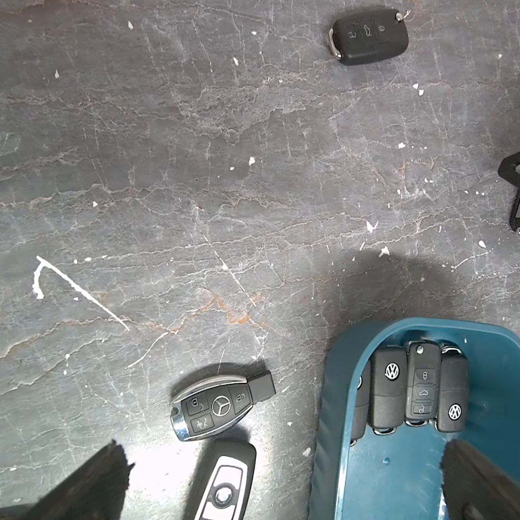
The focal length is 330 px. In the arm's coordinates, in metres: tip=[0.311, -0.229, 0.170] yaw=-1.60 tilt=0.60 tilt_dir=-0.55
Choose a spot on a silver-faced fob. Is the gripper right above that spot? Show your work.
Silver-faced fob: at (218, 499)
Spot straight below the gripper: (216, 362)
Gap right in the picture ≈ 0.000 m
Gap up in the picture ≈ -0.085 m
Picture right, in the arm's axes = (cos(yaw), sin(yaw)) = (cos(-1.60), sin(-1.60)) = (-0.029, -1.000)
Picture up, in the arm's axes = (-sin(yaw), cos(yaw)) = (1.000, -0.029)
Move = gap right × picture right + gap up × picture up = 0.000 × (-0.029, -1.000) + (-0.085) × (1.000, -0.029) = (-0.085, 0.002) m
Goal = tip + move = (0.311, -0.229) + (-0.085, 0.002) = (0.226, -0.227) m
Length of the move = √((-0.085)² + 0.002²) = 0.085 m
Lined up (within 0.02 m)? 0.085 ≥ 0.02, so no
